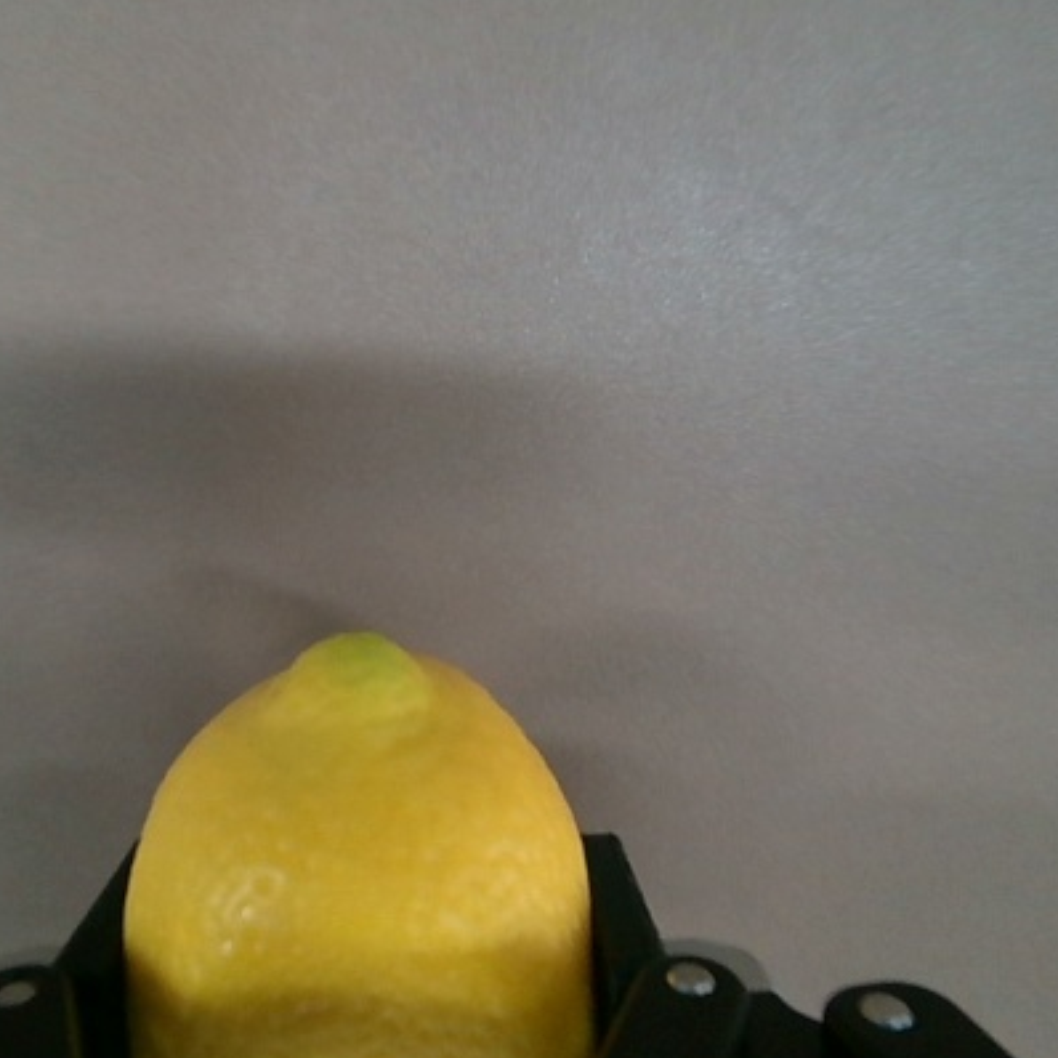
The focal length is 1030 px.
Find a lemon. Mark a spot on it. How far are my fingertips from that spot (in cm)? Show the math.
Where the fingertips would meet: pixel (377, 881), depth ≈ 16.4 cm
Lemon: pixel (360, 952), depth ≈ 10.3 cm
Forward = object depth - fingertip depth = 10.3 - 16.4 = -6.1 cm
Right of the fingertips ≈ 0.2 cm
Down from the fingertips ≈ -1.5 cm
Straight-line distance = √(forward² + right² + down²) = √((-6.1)² + 0.2² + (-1.5)²) = 6.3 cm
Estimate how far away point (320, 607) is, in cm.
19.5
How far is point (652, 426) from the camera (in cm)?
18.7
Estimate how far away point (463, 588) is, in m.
0.19
